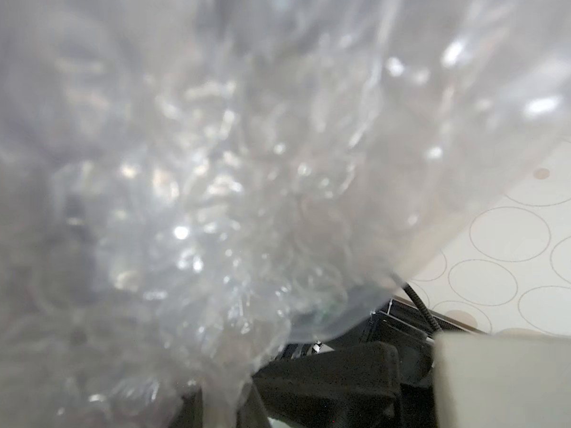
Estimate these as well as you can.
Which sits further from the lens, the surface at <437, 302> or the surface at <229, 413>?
The surface at <437, 302>
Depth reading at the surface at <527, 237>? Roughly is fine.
66 cm
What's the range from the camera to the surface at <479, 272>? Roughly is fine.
72 cm
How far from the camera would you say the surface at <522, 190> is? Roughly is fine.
62 cm
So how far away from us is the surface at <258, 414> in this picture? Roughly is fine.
8 cm
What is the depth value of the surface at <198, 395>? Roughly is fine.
8 cm
